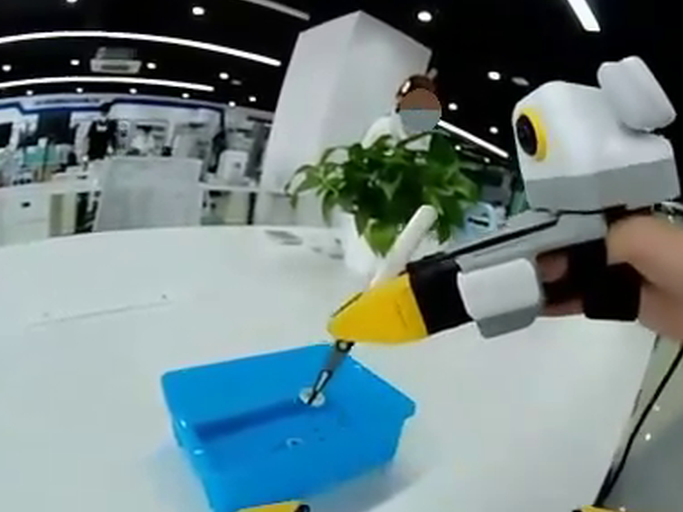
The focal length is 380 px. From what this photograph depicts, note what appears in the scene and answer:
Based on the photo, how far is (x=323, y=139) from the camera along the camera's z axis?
3171 millimetres

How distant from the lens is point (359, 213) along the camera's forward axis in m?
0.772

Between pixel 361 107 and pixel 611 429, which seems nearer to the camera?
pixel 611 429

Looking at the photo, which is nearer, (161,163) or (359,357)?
(359,357)

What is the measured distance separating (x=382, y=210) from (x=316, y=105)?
2.821m

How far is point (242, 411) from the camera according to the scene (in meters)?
0.307

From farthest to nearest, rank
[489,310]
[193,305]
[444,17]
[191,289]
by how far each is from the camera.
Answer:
1. [444,17]
2. [191,289]
3. [193,305]
4. [489,310]

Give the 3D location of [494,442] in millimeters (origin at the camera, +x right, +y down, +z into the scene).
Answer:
(141, 178, 309)

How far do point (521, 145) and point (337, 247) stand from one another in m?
0.942

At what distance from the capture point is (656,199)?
4.94 inches

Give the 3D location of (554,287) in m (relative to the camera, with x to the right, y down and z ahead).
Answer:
(0.094, 0.012, 0.150)

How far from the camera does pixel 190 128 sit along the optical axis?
16.350 ft

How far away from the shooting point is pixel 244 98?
16.295 feet

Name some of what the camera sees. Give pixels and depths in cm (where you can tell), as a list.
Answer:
- blue container (233, 464)
- table (27, 395)
- tweezers (325, 375): 19.2 cm

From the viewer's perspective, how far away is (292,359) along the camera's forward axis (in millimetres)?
334

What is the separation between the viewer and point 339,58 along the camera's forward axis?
306.9cm

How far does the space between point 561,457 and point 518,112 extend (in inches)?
12.53

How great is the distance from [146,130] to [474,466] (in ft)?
18.620
